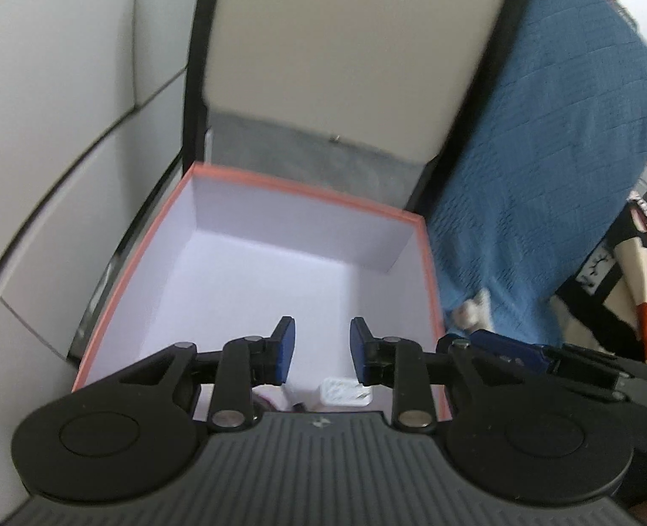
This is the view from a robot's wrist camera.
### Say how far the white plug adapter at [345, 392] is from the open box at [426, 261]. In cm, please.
About 18.0 centimetres, straight-line.

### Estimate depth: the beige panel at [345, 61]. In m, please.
I'd say 0.299 metres.

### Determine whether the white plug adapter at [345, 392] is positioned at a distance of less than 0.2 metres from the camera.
no

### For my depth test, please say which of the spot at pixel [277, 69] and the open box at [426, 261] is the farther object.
The more distant is the open box at [426, 261].

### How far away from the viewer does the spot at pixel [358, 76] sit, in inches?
Estimated at 12.2 inches.

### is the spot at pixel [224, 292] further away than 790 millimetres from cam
no

